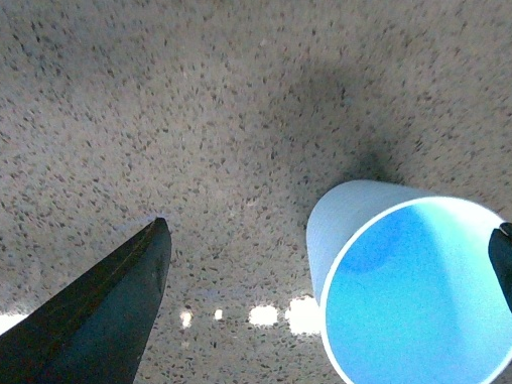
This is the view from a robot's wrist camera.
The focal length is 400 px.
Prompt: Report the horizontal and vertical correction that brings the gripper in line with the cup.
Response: 4.5 cm to the right; 7.9 cm down

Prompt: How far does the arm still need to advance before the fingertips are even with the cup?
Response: 3.8 cm

